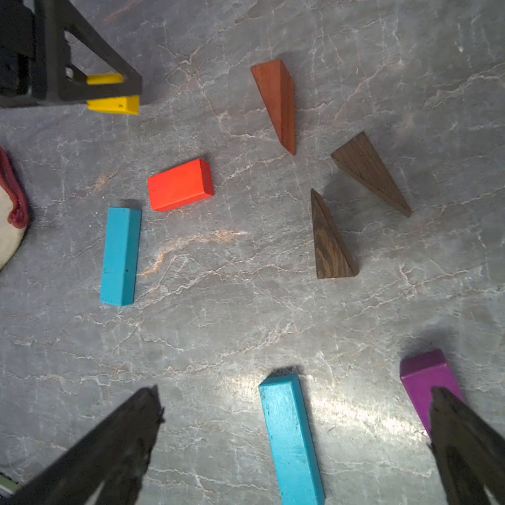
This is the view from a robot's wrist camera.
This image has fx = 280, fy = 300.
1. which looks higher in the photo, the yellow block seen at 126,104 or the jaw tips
The yellow block seen at 126,104
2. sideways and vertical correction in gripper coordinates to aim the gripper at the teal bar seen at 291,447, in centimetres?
Right 0.2 centimetres, down 13.2 centimetres
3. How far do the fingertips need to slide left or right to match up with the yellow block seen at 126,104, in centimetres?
Left 14.2 centimetres
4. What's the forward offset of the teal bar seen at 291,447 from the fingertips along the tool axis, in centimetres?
6.4 centimetres
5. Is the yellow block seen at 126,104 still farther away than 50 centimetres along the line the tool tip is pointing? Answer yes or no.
No
